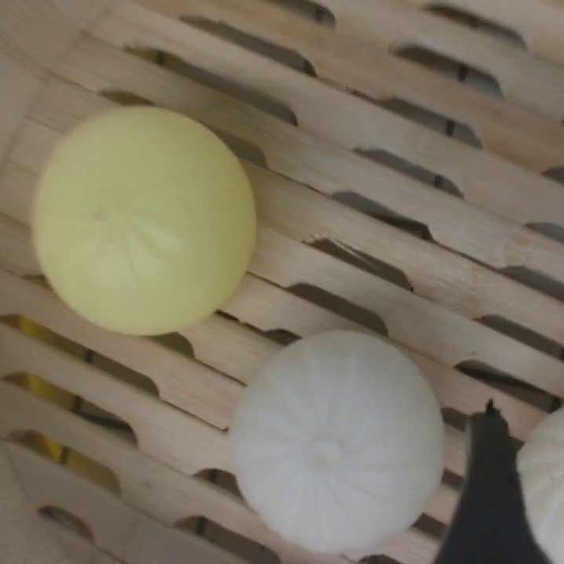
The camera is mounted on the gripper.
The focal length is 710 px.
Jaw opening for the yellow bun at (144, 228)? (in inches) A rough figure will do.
2 inches

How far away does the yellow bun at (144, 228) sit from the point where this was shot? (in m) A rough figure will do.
0.17 meters

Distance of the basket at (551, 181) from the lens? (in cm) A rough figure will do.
19 centimeters

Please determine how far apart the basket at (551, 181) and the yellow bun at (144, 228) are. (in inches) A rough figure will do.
4 inches

